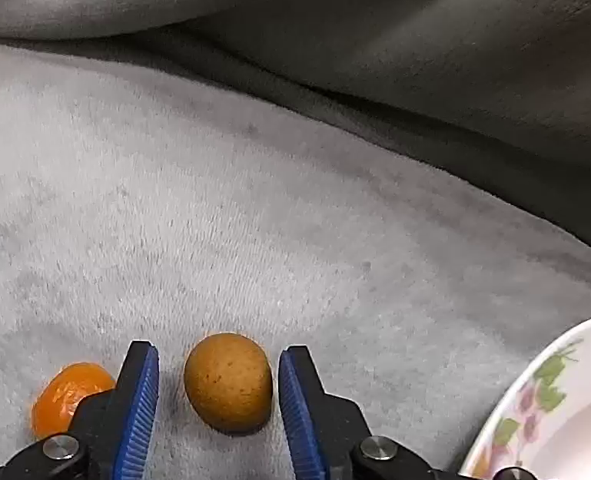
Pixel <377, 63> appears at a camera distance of 7.0 in.
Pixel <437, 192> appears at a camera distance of 7.6 in.
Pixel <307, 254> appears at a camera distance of 6.5 in.
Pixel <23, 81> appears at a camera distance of 8.1 in.
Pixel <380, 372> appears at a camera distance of 5.7 in.
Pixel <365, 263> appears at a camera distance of 6.6 in.
